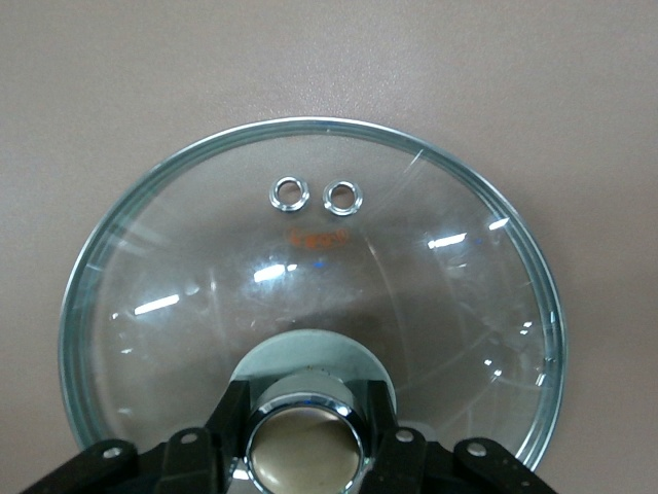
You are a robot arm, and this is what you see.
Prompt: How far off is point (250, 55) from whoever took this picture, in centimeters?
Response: 17.0 centimeters

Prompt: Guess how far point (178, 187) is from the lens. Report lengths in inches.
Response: 7.0 inches

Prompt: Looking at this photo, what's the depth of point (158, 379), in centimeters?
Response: 19.7 centimeters

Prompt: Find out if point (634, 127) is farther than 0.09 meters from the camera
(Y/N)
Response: Y

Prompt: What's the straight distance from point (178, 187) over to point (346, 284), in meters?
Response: 0.088 meters

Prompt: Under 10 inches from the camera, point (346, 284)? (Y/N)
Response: Y

